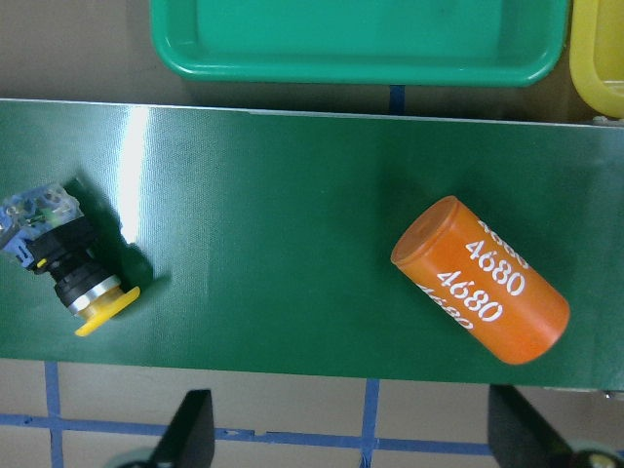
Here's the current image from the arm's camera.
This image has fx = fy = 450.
The planar move that aligns the end effector with the orange cylinder is 5.2 centimetres to the right and 4.1 centimetres up.
Measured along the approach axis, the fingertips are short of the orange cylinder by 4.9 centimetres.
